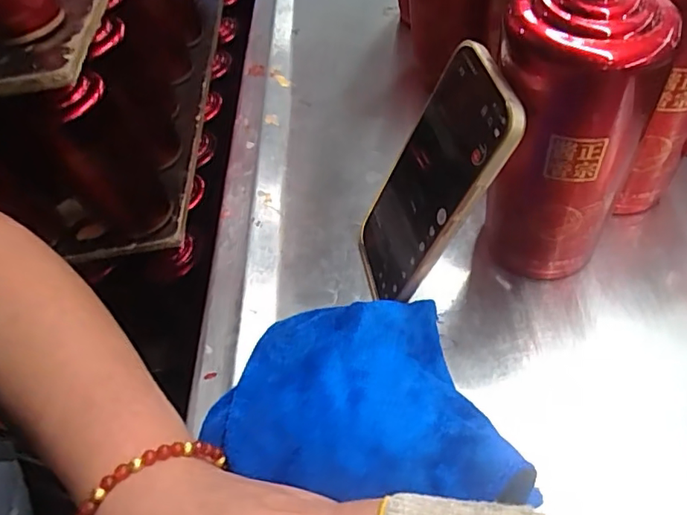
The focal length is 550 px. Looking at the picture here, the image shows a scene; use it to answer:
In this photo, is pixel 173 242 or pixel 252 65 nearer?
pixel 252 65

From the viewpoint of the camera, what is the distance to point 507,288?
13.95 inches

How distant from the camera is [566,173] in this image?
0.273 m

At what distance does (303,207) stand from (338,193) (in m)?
0.028

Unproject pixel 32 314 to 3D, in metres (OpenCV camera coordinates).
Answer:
(-0.160, 0.029, 0.321)

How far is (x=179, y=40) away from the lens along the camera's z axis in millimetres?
780

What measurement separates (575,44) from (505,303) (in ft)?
0.565

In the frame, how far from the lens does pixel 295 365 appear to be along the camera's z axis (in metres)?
0.308

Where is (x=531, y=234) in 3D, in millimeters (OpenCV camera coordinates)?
(114, -14, 319)

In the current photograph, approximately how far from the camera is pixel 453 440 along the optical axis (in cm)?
26.7

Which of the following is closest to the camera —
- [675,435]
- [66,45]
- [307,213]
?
[675,435]

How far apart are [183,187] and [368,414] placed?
0.475m

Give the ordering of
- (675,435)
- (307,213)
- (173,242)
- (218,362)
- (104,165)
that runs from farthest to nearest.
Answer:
(173,242), (104,165), (307,213), (218,362), (675,435)

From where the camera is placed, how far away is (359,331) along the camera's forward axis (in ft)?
1.020

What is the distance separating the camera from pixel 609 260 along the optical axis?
0.357 m

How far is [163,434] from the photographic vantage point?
27.6cm

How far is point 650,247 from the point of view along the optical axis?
35.8cm

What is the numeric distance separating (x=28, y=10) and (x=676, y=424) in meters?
0.556

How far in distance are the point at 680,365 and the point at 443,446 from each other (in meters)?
0.159

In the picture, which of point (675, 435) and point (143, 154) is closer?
point (675, 435)

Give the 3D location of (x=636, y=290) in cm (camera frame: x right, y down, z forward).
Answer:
(19.3, 2.2, 33.6)

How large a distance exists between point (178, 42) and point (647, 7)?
2.217 ft

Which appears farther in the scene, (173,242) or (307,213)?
(173,242)
